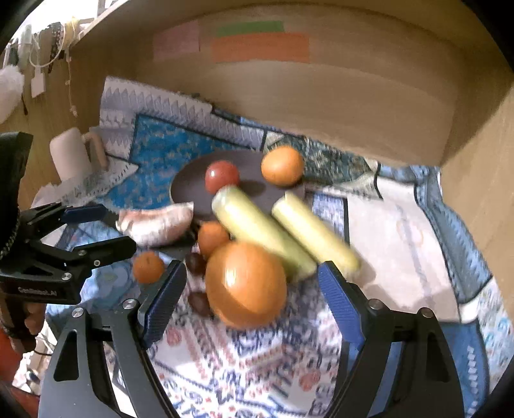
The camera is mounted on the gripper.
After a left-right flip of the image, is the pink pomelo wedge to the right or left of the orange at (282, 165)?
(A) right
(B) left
A
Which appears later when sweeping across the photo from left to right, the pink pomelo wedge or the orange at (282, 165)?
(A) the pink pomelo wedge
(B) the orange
B
